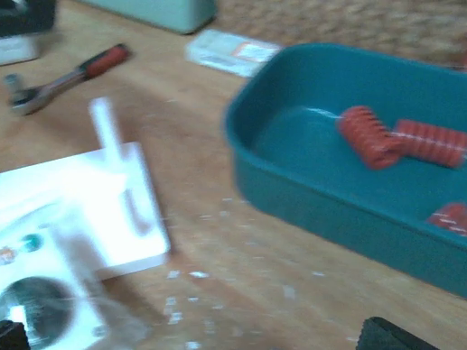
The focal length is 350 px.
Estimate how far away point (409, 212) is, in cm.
26.5
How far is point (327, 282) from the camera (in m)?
0.24
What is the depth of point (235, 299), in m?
0.24
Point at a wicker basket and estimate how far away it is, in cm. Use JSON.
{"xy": [428, 31], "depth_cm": 30.9}
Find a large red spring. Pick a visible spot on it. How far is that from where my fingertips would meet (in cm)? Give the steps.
Where the fingertips would meet: at (192, 335), depth ≈ 9.6 cm
Large red spring: at (432, 143), depth ≈ 27.6 cm
Ahead = object depth − fingertip depth = 27.6 − 9.6 = 18.0 cm
Right of the fingertips ≈ 19.2 cm
Down from the fingertips ≈ -8.9 cm
Total distance = √(ahead² + right² + down²) = √(18.0² + 19.2² + (-8.9)²) = 27.8 cm
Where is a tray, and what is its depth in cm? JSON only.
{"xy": [386, 198], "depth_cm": 27.4}
